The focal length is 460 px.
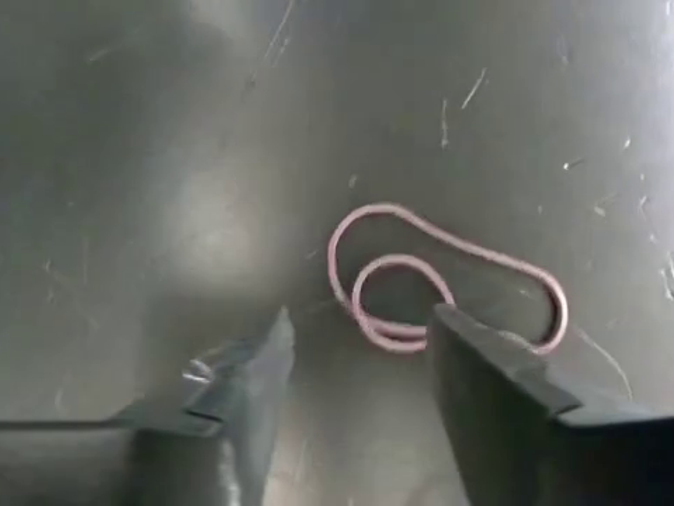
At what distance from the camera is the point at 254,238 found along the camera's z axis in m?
0.150

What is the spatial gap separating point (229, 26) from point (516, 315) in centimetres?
13.6

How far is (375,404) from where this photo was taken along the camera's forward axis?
147mm

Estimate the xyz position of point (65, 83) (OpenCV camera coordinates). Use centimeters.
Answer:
(-9.3, -5.8, 15.2)

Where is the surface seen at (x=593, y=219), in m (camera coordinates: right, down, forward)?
(0.084, -0.011, 0.152)

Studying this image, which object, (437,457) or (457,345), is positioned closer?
(457,345)

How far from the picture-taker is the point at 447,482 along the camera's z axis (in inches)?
5.75

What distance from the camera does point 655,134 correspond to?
0.508ft

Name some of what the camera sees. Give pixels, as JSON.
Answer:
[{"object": "purple rubber band", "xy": [445, 287]}]

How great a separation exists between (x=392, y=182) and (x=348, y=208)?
17mm

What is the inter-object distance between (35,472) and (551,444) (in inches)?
2.28

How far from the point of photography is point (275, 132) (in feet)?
0.499

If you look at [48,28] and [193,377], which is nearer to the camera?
[193,377]

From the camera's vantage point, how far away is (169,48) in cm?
15.3

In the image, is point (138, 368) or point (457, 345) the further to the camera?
point (138, 368)

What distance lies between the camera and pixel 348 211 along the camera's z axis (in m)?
0.151

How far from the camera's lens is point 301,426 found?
0.146 metres

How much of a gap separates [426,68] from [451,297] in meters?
0.077
